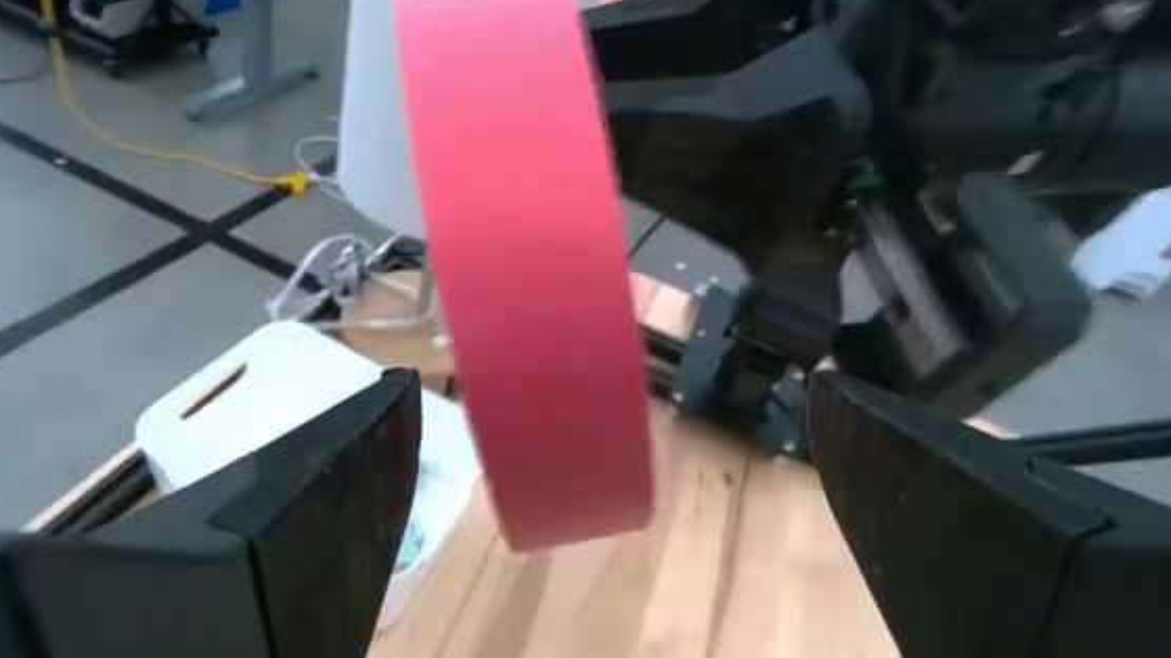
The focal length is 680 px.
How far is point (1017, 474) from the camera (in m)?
0.070
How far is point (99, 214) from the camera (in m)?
1.946
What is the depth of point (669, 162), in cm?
16.1
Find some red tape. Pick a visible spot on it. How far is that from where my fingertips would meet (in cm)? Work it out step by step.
Where the fingertips would meet: pixel (623, 406), depth ~ 11.0 cm
Red tape: pixel (520, 195), depth ~ 8.4 cm
Forward = object depth - fingertip depth = 8.4 - 11.0 = -2.6 cm
Right of the fingertips ~ -1.5 cm
Down from the fingertips ~ -3.0 cm
Distance = sqrt(forward**2 + right**2 + down**2) = sqrt((-2.6)**2 + (-1.5)**2 + (-3.0)**2) = 4.2 cm
